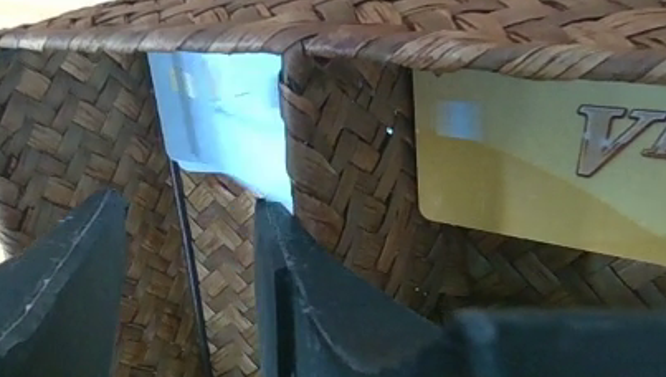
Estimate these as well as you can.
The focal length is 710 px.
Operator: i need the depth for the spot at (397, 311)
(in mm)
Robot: Estimated at 90 millimeters.
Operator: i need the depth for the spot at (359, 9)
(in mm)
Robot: The spot at (359, 9) sits about 131 millimeters away.
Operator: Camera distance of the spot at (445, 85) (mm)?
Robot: About 160 millimeters from the camera.
